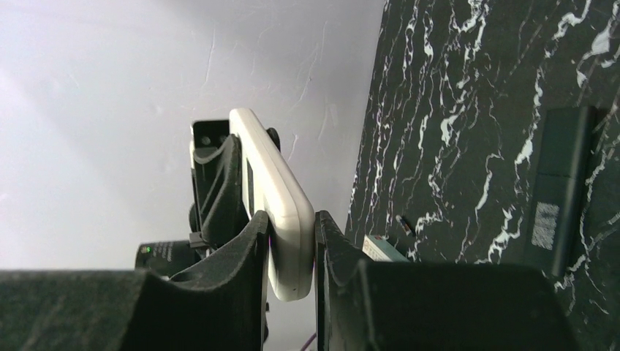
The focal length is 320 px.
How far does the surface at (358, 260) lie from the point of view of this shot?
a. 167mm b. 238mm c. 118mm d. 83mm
d. 83mm
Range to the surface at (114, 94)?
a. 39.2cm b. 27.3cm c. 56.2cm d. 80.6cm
c. 56.2cm
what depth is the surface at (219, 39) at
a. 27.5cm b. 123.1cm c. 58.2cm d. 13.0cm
c. 58.2cm
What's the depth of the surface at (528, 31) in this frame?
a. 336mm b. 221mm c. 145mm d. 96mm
a. 336mm
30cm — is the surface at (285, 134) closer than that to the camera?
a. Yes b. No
b. No
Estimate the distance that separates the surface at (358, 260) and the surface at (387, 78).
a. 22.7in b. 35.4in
a. 22.7in
